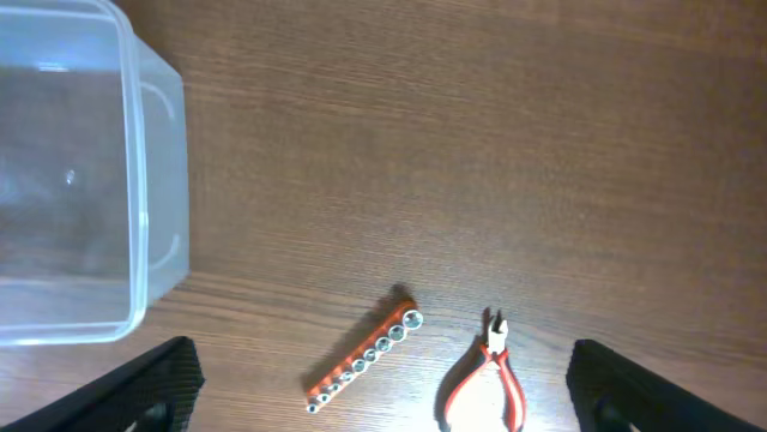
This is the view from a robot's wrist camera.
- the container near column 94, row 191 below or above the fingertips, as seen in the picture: above
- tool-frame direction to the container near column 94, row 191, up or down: down
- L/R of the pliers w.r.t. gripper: right
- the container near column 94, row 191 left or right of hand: left
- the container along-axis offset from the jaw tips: 8.1 inches
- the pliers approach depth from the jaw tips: 7.3 inches
